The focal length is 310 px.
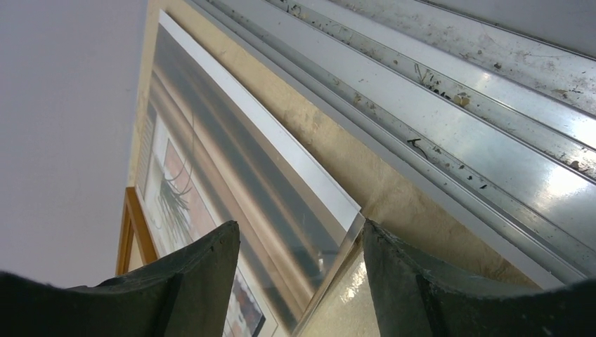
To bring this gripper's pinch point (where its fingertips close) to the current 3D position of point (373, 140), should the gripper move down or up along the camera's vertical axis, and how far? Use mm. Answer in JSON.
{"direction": "up", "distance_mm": 44}

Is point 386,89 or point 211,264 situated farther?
point 386,89

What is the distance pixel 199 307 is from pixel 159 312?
26mm

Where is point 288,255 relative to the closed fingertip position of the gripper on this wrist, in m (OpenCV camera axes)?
(-0.008, 0.028, 0.053)

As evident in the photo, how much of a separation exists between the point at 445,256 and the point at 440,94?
78 mm

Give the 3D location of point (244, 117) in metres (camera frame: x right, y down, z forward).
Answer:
(-0.047, -0.044, 0.242)

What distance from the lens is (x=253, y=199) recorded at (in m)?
0.23

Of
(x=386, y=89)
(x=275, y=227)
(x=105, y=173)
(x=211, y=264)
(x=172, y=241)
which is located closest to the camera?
(x=211, y=264)

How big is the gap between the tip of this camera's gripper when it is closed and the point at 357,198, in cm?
3.5

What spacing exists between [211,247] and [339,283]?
0.312 feet

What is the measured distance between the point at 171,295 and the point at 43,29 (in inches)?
21.31

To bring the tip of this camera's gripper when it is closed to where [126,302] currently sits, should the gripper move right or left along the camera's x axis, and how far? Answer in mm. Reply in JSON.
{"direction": "left", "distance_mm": 30}

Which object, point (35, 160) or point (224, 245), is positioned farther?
point (35, 160)

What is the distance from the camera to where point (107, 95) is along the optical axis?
0.52 metres

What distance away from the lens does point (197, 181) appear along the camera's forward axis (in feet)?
1.05

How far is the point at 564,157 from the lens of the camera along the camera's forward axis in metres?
0.12

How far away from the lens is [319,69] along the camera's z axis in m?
0.21

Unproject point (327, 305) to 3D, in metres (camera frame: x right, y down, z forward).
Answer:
(0.014, 0.079, 0.180)

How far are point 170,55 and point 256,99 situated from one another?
0.21 meters

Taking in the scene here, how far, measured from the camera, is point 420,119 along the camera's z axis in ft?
0.52

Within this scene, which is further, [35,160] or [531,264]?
[35,160]

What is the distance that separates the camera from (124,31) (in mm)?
479

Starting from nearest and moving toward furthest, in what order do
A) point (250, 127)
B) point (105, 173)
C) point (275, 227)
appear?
point (275, 227), point (250, 127), point (105, 173)

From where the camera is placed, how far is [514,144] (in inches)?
5.01

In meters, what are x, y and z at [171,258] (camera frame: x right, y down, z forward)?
(-0.040, 0.026, 0.093)

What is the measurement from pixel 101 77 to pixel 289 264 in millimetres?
494

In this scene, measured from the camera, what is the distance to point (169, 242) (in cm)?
39.8
